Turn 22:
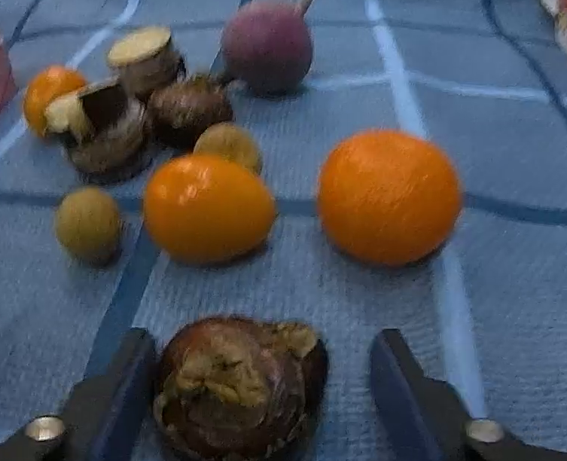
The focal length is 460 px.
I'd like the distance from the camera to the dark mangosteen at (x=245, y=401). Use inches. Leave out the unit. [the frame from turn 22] 3.7
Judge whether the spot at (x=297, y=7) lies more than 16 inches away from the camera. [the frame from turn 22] No
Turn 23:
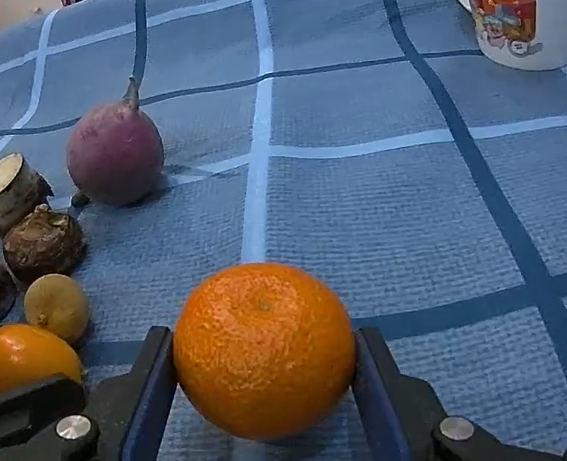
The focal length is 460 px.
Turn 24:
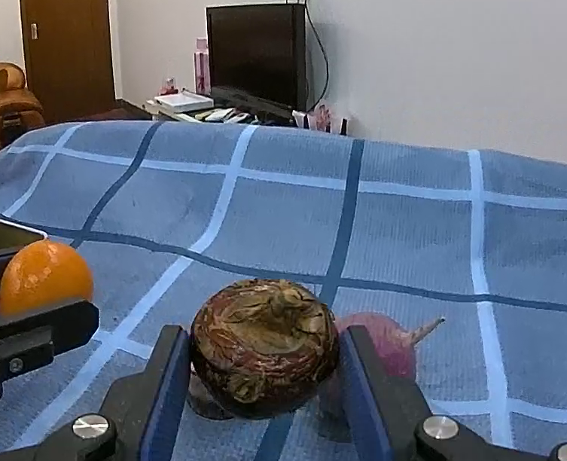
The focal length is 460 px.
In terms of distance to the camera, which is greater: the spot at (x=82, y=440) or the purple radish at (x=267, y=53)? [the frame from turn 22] purple radish at (x=267, y=53)
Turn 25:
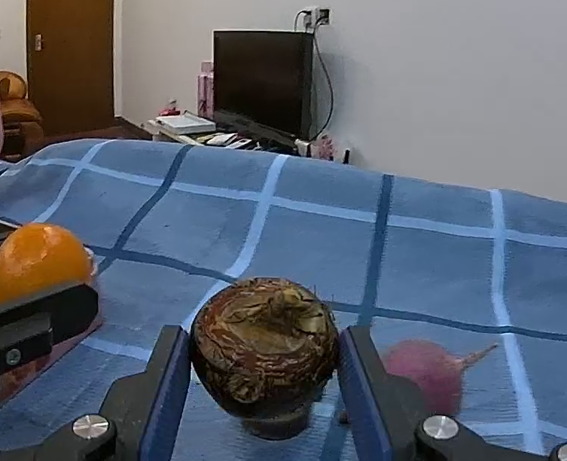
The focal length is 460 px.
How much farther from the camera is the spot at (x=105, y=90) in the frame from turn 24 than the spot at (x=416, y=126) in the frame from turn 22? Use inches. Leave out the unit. 155.4
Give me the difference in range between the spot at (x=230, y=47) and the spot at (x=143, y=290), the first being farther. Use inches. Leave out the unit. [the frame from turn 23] 6.4
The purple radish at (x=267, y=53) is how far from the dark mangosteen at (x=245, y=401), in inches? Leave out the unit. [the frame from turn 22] 6.6
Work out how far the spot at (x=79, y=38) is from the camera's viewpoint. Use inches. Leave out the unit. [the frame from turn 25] 149.2
